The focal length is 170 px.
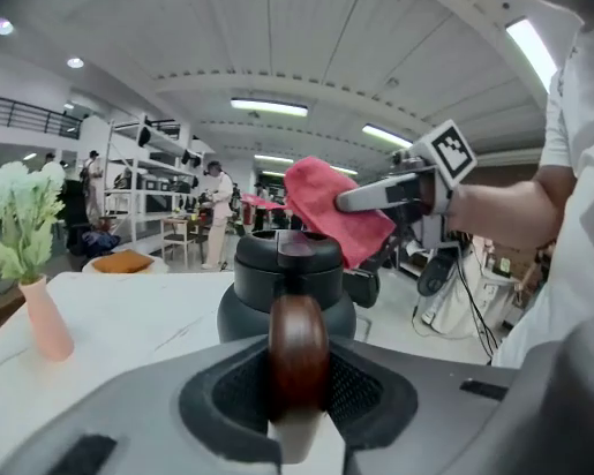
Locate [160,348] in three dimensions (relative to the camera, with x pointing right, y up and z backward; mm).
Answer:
(-227, -182, -210)

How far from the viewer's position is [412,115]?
7.664 ft

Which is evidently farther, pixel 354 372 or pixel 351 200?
pixel 351 200

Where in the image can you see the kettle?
[286,292]

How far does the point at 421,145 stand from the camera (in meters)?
0.175

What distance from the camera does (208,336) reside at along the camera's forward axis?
274 mm

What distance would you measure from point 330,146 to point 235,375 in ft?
17.443

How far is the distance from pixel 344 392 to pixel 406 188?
21.4cm

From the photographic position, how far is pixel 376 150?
4234mm

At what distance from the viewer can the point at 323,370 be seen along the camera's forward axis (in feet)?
0.226

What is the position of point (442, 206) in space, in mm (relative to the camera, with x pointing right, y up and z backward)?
(180, 40, -181)

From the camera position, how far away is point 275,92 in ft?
7.991

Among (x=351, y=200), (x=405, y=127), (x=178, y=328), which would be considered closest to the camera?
(x=351, y=200)

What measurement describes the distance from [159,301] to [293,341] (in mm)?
425

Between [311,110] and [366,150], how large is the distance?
2.154m

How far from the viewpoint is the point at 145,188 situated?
2.001 m

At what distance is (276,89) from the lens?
2.252 meters

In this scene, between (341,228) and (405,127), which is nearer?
(341,228)
